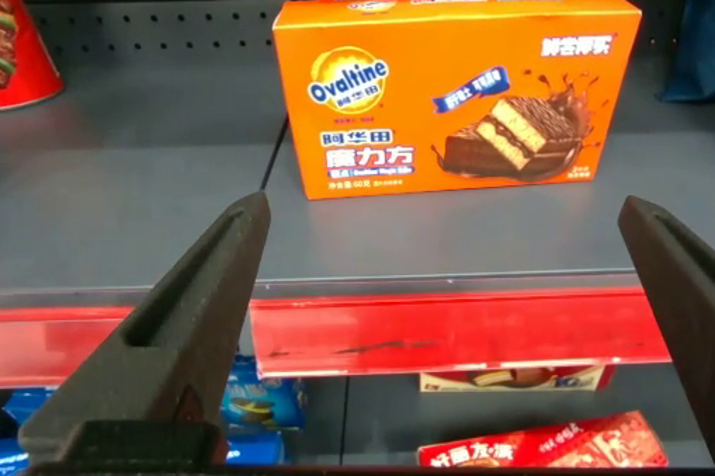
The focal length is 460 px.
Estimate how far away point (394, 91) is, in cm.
23.7
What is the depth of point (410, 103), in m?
0.24
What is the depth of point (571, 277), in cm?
22.4
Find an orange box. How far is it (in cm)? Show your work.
Pixel: (453, 90)
Edge pixels: (285, 101), (619, 89)
Size in the image = √((619 − 285)² + (101 − 89)²) = 334 px
Real size ≈ 17.5 cm
Depth = focal length × real size ÷ size in the image = 460 × 17.5 ÷ 334 = 24.1 cm
